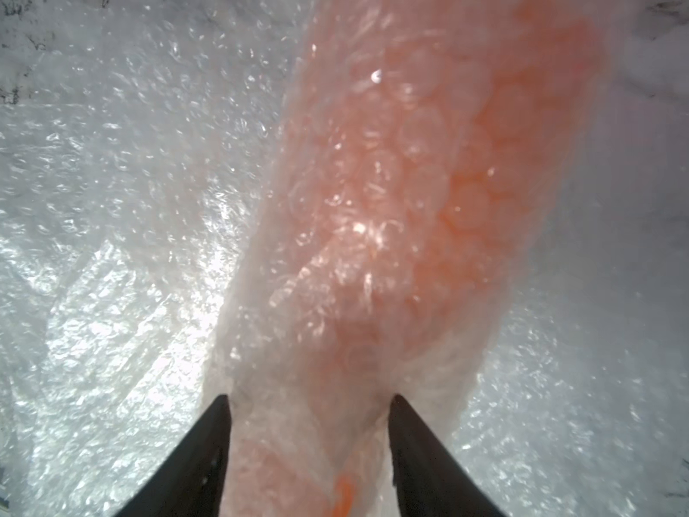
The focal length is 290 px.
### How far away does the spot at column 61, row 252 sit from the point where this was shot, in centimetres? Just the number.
14.3

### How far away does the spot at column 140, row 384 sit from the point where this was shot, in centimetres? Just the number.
14.8

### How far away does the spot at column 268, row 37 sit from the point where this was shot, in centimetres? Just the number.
12.8

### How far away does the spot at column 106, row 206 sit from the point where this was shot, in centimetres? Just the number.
13.8

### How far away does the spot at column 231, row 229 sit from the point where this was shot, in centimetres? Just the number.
14.1

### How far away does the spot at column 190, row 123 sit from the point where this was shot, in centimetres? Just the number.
13.4

